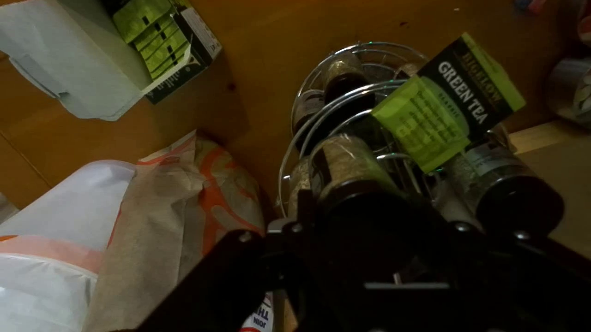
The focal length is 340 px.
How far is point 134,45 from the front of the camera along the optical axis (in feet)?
1.151

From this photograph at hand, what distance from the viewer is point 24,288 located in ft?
0.911

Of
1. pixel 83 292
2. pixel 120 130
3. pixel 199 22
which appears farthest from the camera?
pixel 120 130

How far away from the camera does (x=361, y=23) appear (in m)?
0.362

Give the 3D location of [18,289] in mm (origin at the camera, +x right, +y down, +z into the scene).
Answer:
(-225, 99, 275)

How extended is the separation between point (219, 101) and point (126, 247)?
21.4 centimetres

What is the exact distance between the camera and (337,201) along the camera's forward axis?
0.139 m

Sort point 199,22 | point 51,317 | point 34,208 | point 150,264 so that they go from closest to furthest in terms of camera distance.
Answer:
point 150,264 < point 51,317 < point 199,22 < point 34,208

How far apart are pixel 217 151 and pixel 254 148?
53 millimetres

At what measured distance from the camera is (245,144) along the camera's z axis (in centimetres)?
44.5

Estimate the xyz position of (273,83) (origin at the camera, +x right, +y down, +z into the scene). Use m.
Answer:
(-0.027, -0.100, 0.400)

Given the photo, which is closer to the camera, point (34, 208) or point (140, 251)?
point (140, 251)

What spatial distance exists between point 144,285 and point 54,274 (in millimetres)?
126

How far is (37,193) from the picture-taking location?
502 mm

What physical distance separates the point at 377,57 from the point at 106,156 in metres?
0.375

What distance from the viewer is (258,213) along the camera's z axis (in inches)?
15.42

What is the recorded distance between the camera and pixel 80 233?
34.4 cm

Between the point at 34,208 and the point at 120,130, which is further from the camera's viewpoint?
the point at 120,130

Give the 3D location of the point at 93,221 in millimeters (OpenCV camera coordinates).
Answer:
(-217, 58, 363)

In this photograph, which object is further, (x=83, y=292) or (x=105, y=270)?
(x=83, y=292)

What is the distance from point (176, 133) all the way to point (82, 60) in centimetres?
17.0

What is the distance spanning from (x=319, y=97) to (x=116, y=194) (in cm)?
26.9

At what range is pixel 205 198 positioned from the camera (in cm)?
33.3
